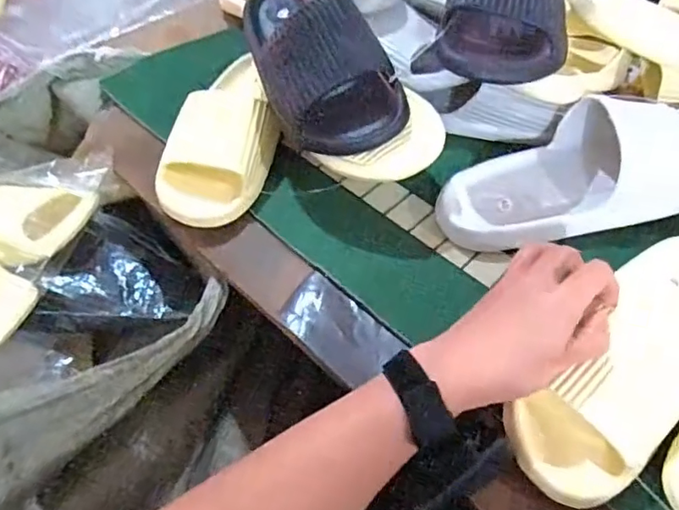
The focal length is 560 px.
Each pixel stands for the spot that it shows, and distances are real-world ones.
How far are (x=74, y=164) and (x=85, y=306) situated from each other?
14.1 centimetres

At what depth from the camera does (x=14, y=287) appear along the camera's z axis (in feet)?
1.61

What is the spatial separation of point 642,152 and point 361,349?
0.28 metres

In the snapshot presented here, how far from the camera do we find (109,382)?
450 millimetres

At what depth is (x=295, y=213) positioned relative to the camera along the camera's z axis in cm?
52.8

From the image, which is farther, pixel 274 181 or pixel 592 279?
pixel 274 181

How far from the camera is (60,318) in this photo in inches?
20.77

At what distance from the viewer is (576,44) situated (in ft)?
2.05

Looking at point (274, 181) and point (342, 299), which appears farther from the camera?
point (274, 181)

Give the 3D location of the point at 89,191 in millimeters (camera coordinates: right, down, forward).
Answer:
(-246, -63, 566)

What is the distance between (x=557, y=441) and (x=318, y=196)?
303 mm

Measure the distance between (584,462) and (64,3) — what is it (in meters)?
0.99

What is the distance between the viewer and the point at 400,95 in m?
0.48

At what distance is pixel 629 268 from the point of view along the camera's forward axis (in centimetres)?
44.3

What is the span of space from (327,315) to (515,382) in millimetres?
174

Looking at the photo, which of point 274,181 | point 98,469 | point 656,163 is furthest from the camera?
point 274,181

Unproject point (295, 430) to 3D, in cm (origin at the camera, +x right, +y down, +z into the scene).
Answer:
(-2.7, 10.9, 35.2)

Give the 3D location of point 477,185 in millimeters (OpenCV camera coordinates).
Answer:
(126, -63, 498)

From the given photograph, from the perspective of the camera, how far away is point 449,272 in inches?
18.75

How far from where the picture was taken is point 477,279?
46.9cm

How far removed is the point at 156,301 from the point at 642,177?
44.7 cm

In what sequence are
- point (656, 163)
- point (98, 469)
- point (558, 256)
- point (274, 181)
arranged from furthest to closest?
1. point (274, 181)
2. point (98, 469)
3. point (656, 163)
4. point (558, 256)

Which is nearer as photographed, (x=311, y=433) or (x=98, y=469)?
(x=311, y=433)
